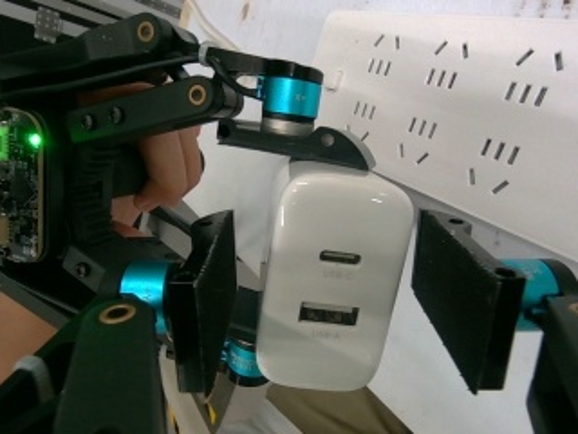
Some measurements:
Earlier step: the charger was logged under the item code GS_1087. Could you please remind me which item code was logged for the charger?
GS_1087
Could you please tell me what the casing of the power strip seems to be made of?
White plastic
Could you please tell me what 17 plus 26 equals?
43
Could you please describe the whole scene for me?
A white charging block with two USB ports is held up among black gripper parts with bright blue cylindrical joints. Behind it, a white power strip with several sockets rests on a pale surface. On the left, part of a person's hand and a circuit board with a glowing green light can be seen.
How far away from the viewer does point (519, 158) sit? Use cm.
16.6cm
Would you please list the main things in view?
Charger, power strip, gripper parts, circuit board, hand
